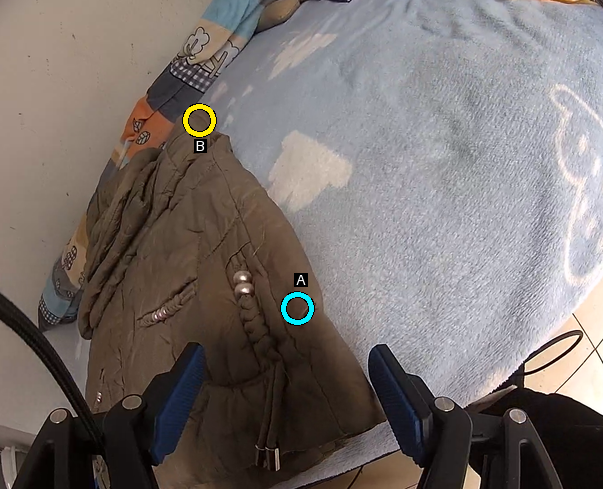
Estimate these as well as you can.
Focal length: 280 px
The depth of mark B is 383 mm.
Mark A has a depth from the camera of 127 mm.
